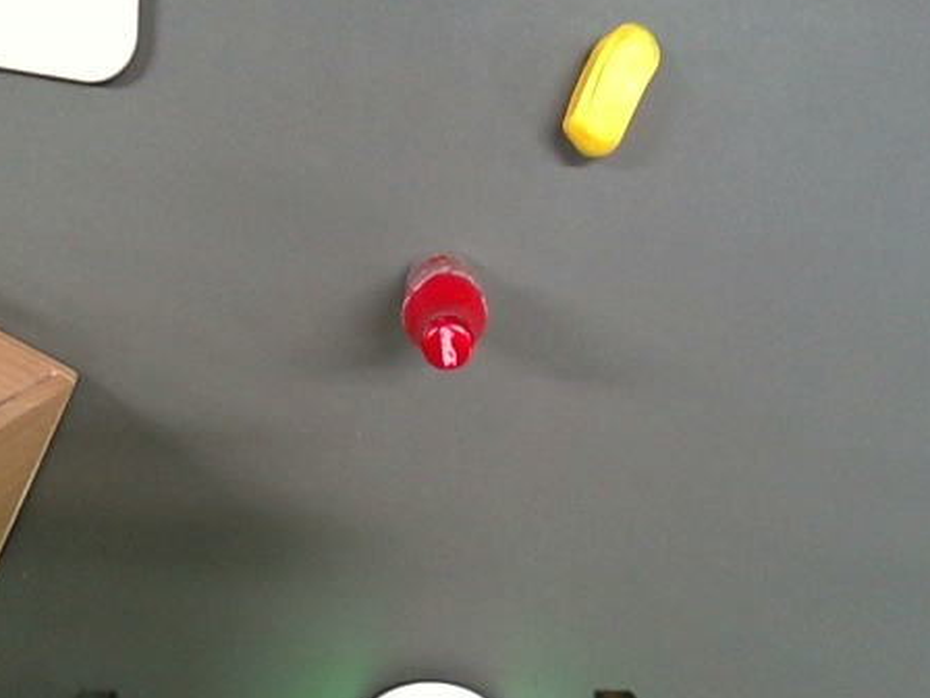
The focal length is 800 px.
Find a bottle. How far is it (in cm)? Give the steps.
Position in the image: (445, 312)
Opposite edges: (403, 311), (486, 311)
Size in pixels = 486 - 403 = 83 px
Actual size ~ 4.8 cm
Distance = focal length * actual size / size in pixels = 800 * 4.8 / 83 = 46.3 cm
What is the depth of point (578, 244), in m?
0.579
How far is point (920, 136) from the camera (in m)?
0.549
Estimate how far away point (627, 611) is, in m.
0.683
